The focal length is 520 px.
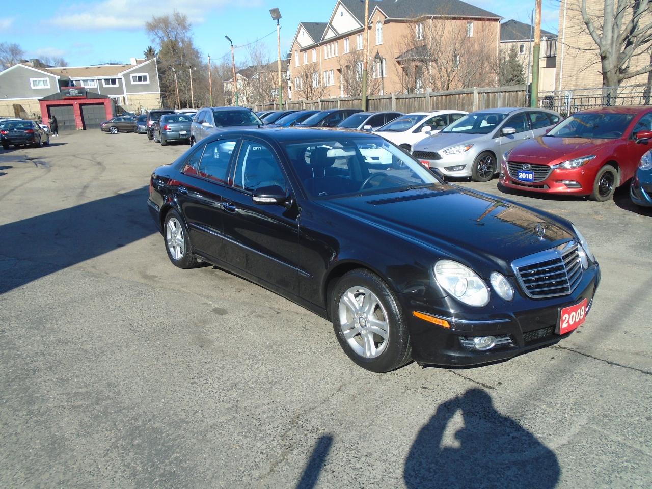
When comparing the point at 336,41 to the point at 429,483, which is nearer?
the point at 429,483

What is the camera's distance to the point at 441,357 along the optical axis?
3.22 m

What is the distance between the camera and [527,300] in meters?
3.22

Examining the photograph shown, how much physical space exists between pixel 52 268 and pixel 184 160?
211cm

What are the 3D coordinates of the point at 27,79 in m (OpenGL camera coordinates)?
(-40.61, 22.51, -70.88)

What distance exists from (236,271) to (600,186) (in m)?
6.97

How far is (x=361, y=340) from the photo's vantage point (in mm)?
3654

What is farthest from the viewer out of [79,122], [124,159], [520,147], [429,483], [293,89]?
[293,89]

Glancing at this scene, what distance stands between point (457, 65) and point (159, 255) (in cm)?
2948

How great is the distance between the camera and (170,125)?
24969 millimetres

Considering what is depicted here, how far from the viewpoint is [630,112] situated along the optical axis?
9.62 metres

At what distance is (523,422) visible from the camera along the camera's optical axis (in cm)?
301

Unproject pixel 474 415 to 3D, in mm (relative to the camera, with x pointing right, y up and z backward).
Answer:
(888, -1018, -3102)

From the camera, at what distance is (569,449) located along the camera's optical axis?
277 centimetres

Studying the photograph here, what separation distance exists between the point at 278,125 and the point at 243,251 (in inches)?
675

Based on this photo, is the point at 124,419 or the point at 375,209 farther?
the point at 375,209

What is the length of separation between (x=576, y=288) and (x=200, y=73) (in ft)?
264

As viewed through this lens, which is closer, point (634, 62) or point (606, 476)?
point (606, 476)

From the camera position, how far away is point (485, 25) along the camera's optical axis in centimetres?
3809

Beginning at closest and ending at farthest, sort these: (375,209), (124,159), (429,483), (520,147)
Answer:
1. (429,483)
2. (375,209)
3. (520,147)
4. (124,159)

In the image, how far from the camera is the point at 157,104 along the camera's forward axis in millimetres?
75562

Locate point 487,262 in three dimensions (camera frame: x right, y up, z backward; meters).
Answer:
(1.00, -0.11, -3.22)

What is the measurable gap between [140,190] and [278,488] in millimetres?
10667
